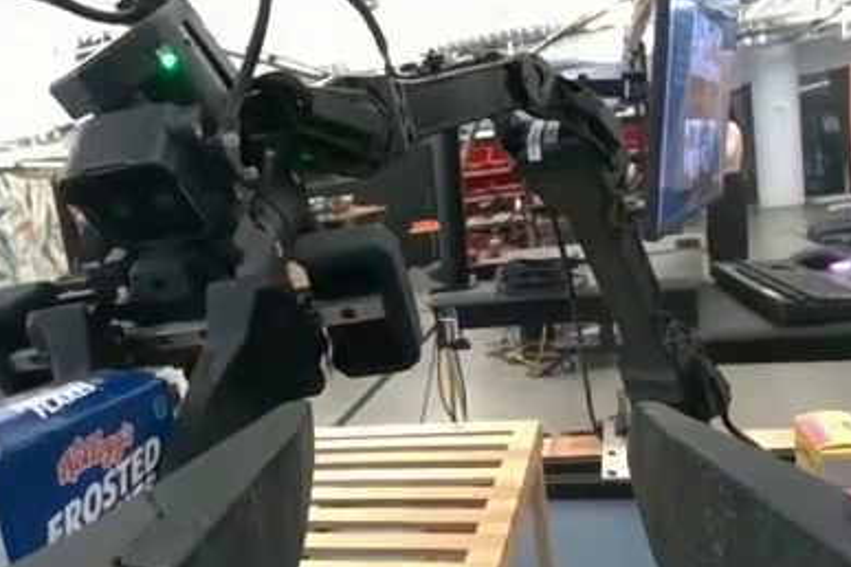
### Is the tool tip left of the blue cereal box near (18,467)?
no

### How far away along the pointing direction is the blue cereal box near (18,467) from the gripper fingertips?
Roughly 5.9 centimeters.

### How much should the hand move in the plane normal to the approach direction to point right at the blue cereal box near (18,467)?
Left by 11.0 centimeters, down by 4.5 centimeters.

